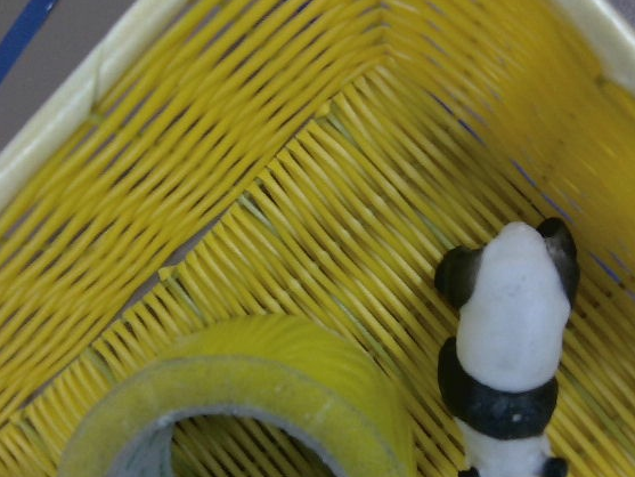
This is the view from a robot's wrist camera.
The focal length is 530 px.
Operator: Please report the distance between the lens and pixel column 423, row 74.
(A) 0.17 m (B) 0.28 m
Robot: (A) 0.17 m
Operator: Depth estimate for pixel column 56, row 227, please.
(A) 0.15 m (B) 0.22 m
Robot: (A) 0.15 m
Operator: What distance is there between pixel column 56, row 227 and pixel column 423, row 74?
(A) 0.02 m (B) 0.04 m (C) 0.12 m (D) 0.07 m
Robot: (C) 0.12 m
